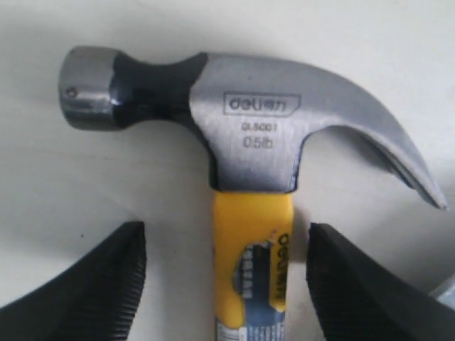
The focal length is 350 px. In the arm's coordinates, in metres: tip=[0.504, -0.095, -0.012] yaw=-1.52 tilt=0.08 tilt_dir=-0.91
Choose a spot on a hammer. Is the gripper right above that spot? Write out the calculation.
Hammer: at (250, 152)
Going straight down, the gripper lands at: (231, 248)
Error right in the image: about 0.004 m
Error up in the image: about 0.039 m
Image right, in the arm's axes = (cos(yaw), sin(yaw)) = (cos(-1.52), sin(-1.52)) = (0.051, -0.999)
Image up, in the arm's axes = (-sin(yaw), cos(yaw)) = (0.999, 0.051)
Move = error right * image right + error up * image up = 0.004 * (0.051, -0.999) + 0.039 * (0.999, 0.051) = (0.039, -0.002) m
Target = tip + move = (0.504, -0.095) + (0.039, -0.002) = (0.543, -0.097) m
Distance to move = sqrt(0.039^2 + (-0.002)^2) = 0.039 m
Lined up (within 0.02 m)? 0.039 >= 0.02, so no
